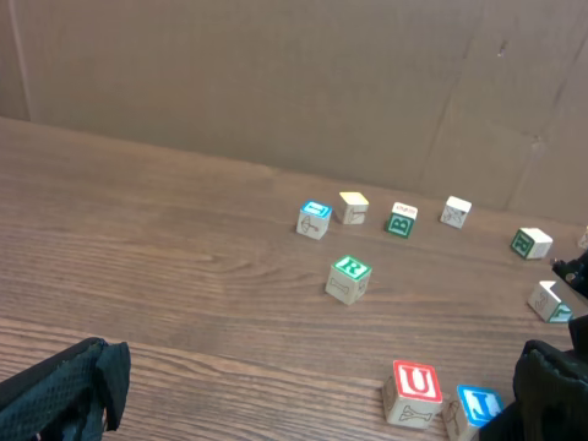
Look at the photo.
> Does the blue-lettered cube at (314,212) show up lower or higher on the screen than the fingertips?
Higher
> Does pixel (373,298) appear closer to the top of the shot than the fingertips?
Yes
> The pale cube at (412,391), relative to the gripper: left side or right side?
Right
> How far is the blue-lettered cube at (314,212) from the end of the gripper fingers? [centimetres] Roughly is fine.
36 centimetres
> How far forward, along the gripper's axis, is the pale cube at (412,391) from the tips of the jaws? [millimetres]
117 millimetres
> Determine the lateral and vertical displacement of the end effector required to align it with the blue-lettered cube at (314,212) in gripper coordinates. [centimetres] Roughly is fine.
Right by 1 centimetre, then down by 12 centimetres
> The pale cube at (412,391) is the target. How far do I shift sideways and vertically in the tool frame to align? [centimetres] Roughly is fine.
Right by 7 centimetres and down by 15 centimetres
